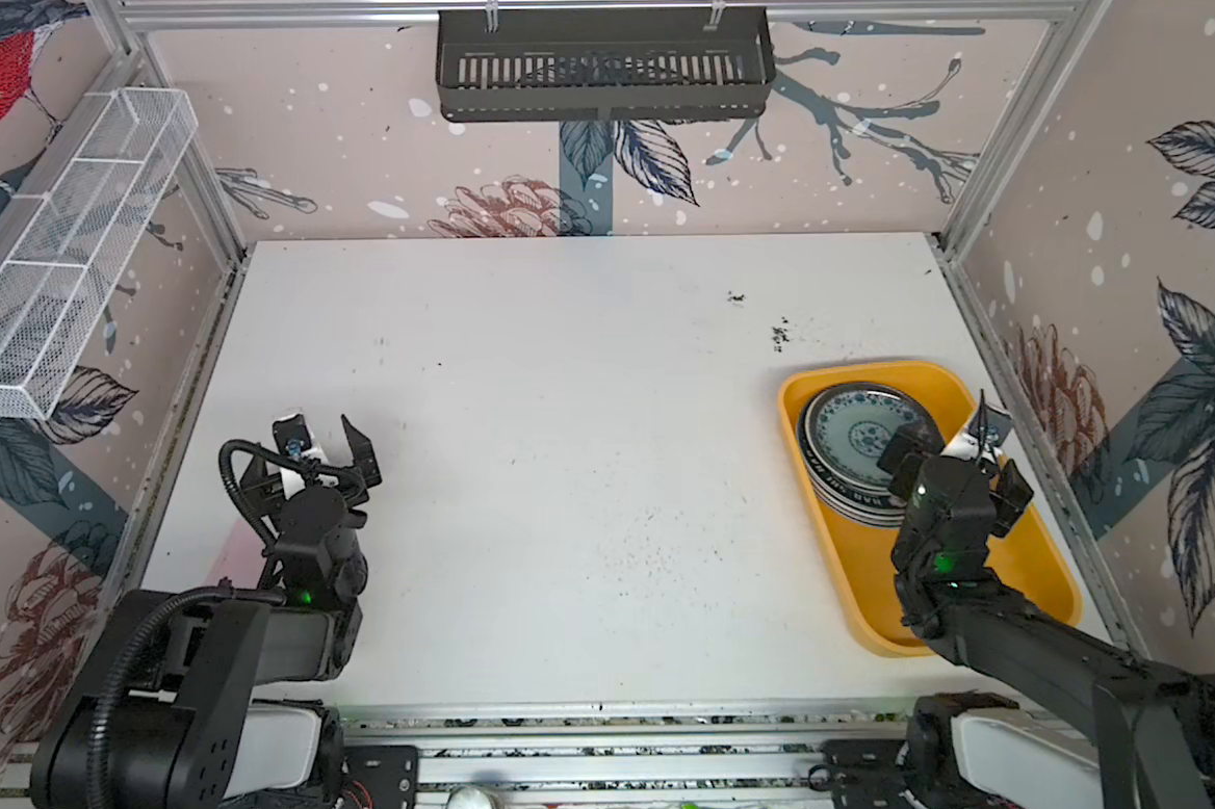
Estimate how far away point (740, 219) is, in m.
1.245
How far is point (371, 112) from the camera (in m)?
1.083
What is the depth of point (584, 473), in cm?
97.2
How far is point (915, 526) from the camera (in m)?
0.699
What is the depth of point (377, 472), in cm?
83.7
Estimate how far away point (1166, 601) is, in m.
0.832
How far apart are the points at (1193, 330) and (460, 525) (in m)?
0.825
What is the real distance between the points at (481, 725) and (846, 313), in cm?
75.3
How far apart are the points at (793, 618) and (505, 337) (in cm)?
52.3
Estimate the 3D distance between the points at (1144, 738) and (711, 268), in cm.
83.2
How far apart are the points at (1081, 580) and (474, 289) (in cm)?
87.3
